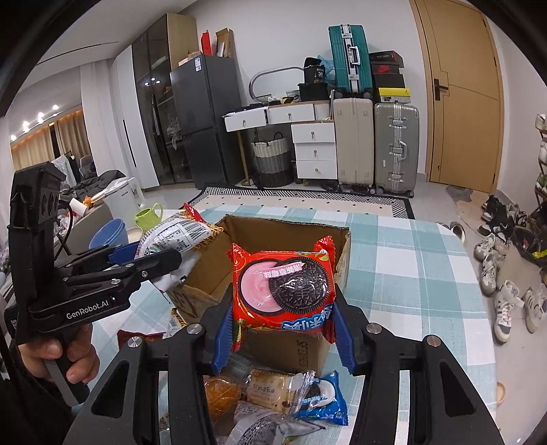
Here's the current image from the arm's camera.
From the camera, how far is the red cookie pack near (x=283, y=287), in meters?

Approximately 0.101 meters

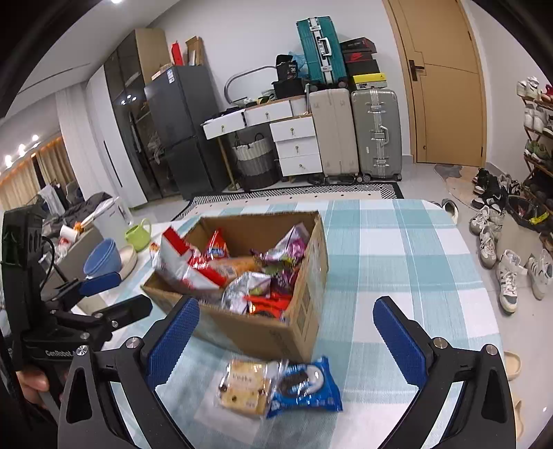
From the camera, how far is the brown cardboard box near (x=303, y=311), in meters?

Approximately 0.183 meters

